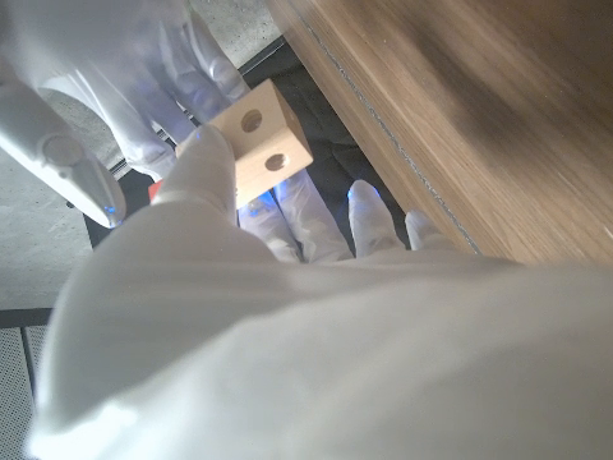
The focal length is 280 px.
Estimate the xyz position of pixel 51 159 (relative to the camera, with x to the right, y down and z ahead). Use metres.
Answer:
(-0.099, -0.025, 0.121)

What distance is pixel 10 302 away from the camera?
1322 millimetres

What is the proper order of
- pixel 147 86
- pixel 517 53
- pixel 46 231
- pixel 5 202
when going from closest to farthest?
pixel 517 53 < pixel 147 86 < pixel 5 202 < pixel 46 231

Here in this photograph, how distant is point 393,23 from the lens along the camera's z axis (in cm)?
21.0

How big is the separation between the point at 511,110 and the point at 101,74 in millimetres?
218

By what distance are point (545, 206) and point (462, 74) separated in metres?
0.088

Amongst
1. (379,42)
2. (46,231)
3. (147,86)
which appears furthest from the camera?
(46,231)

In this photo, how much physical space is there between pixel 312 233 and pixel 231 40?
891mm

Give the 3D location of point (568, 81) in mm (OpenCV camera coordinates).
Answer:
(105, -55, 107)

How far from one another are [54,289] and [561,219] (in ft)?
5.889

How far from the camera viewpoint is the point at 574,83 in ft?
0.345

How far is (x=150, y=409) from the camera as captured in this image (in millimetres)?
46

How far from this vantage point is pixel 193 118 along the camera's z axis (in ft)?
0.665

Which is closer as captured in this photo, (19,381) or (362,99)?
(362,99)

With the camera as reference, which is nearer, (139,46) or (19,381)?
(139,46)

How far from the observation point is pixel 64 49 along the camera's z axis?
14.8 centimetres

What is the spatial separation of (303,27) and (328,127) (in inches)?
9.38

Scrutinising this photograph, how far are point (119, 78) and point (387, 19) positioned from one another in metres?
0.187

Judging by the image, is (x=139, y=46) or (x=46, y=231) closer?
(x=139, y=46)

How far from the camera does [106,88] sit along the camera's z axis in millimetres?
167

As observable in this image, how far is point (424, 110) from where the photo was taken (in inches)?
9.55

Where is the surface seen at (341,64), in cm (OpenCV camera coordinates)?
(5.3, -22.1, 41.7)

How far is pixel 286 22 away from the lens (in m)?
0.645
